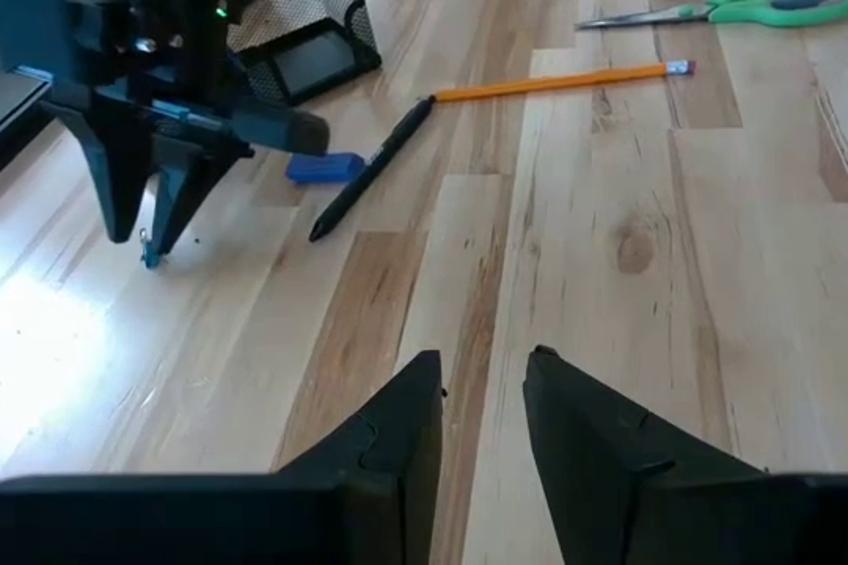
(1) Would the gripper have to move left or right to meet the purple-blue marker near column 324, row 167? Tell me briefly.
Solution: The purple-blue marker near column 324, row 167? left.
(2) Can you tell me the distance from the gripper's fingers to the dark pen near column 371, row 170? Tell me briefly.
Solution: My estimate: 23.2 cm.
(3) How far is the purple-blue marker near column 324, row 167 in front of your fingers, counting only the gripper's forward direction? Tell me briefly.
Solution: Estimated 23.1 cm.
